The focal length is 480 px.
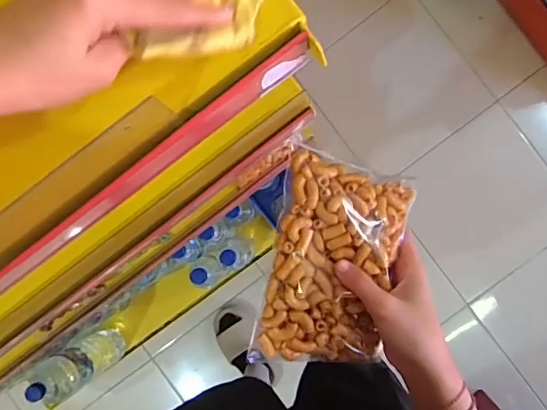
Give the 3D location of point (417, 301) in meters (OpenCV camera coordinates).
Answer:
(0.114, 0.077, 0.376)

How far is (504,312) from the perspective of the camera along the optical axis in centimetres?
158.3

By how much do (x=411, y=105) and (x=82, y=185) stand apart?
1.332m

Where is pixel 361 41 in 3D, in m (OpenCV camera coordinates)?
(0.232, -0.430, 1.250)

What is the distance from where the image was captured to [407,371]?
380 mm

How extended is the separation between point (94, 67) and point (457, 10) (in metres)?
1.385

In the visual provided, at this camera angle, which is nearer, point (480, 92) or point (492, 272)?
point (480, 92)

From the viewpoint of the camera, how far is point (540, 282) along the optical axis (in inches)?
56.99

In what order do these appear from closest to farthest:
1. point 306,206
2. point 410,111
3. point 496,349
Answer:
point 306,206
point 496,349
point 410,111

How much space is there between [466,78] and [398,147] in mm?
291

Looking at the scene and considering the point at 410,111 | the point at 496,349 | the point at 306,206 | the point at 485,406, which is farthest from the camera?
the point at 410,111

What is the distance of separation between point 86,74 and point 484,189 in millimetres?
1418

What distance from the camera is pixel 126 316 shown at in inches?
47.72

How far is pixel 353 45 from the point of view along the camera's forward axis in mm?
1255

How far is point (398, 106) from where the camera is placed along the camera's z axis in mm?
1500

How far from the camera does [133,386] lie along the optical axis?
4.754ft

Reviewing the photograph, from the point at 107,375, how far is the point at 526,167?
4.471 feet

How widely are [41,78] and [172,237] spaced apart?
1.931ft

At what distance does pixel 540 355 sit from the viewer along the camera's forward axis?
1552 millimetres

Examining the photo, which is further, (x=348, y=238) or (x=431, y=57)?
(x=431, y=57)

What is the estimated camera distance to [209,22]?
28.2 centimetres

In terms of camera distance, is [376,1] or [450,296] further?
[376,1]

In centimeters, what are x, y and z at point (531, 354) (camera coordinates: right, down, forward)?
(86.2, 50.0, 156.8)
